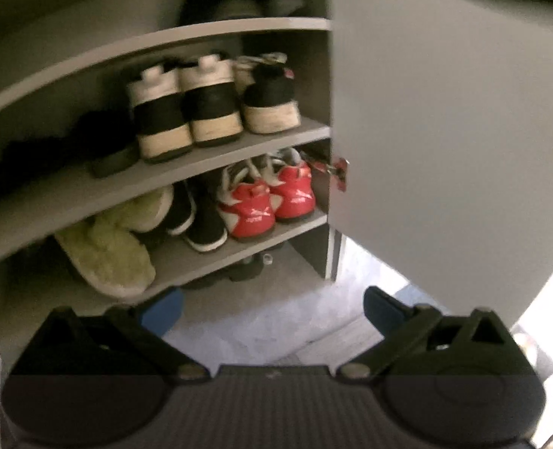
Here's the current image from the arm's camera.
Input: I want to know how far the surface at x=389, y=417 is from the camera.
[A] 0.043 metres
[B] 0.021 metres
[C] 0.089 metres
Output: A
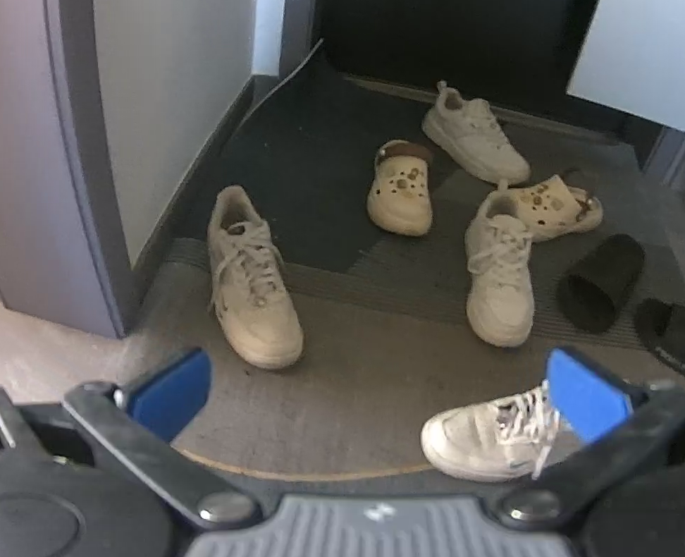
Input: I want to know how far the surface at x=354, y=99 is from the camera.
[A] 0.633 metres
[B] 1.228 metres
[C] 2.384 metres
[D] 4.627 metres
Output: B
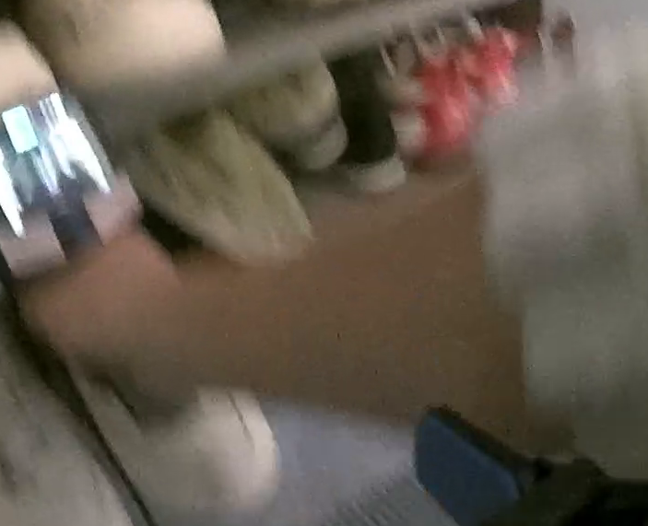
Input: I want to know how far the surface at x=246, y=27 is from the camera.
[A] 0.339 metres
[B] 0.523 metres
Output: B
